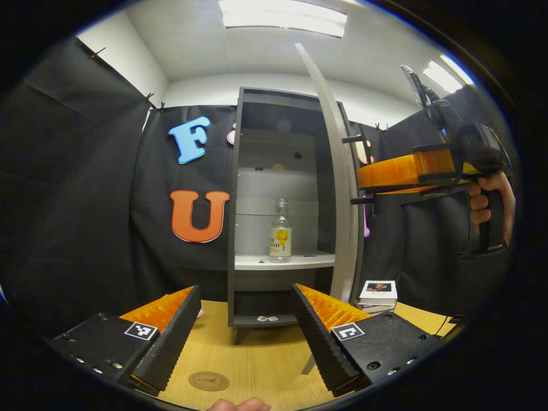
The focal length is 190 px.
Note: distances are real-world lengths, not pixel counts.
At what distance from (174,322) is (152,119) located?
1.23 meters

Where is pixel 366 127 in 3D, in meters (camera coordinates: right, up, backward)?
(0.700, 0.643, -1.117)

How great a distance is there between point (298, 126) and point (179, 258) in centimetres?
89.5

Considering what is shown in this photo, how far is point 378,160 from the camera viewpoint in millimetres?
1102

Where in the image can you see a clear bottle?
[279,233]

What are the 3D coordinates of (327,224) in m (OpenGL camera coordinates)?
(0.203, -0.081, -0.668)

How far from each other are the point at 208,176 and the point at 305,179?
0.49 m

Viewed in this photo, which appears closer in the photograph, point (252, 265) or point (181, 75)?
point (252, 265)

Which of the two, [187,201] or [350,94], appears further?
[350,94]

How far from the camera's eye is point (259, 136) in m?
0.75

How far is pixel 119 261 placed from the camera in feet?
1.99

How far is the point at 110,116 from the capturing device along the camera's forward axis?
0.51m

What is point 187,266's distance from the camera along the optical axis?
0.79 m

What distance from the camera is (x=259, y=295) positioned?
60.3 centimetres

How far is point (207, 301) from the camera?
75.4 cm

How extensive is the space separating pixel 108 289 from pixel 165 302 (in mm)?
880

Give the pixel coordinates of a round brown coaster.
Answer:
(209,381)

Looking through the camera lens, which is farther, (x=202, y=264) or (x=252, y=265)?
(x=202, y=264)

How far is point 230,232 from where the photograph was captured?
0.42 meters

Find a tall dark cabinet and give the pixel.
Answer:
[237,188]
